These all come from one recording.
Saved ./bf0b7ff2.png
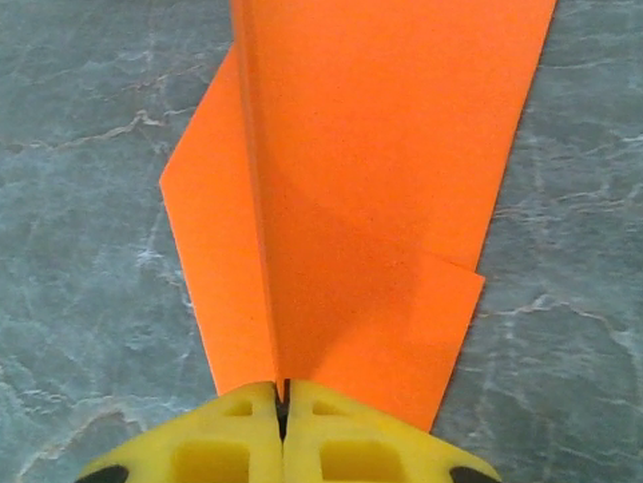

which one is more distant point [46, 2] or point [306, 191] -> point [46, 2]
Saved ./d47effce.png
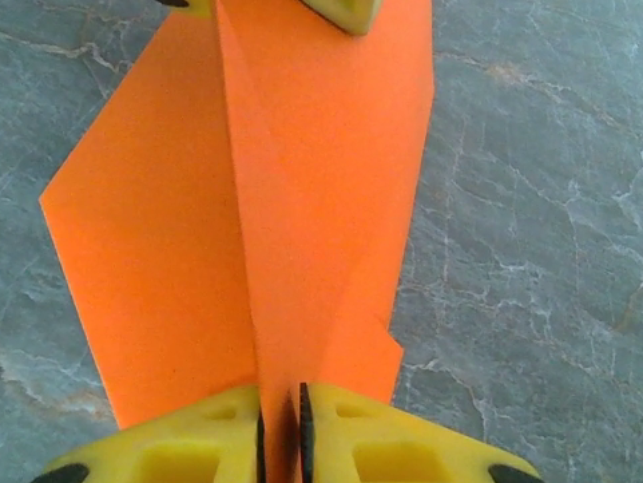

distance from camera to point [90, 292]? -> about 4.8 in
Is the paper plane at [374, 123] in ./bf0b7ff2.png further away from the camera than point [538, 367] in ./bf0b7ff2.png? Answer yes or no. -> yes
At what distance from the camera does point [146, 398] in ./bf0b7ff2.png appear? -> about 5.2 in
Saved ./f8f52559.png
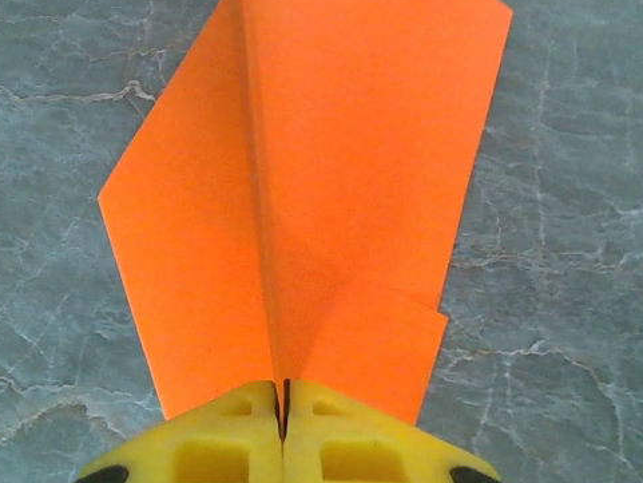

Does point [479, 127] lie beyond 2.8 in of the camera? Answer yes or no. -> yes
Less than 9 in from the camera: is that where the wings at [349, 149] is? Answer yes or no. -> yes
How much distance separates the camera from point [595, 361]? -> about 4.6 in
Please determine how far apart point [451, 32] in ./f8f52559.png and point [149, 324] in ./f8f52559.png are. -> about 4.7 in
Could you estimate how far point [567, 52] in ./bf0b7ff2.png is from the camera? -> about 5.1 in
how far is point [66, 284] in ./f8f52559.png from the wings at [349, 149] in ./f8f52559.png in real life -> about 3.2 in
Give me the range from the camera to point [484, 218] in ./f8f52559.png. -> about 5.2 in
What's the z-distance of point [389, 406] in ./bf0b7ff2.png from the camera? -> about 4.4 in
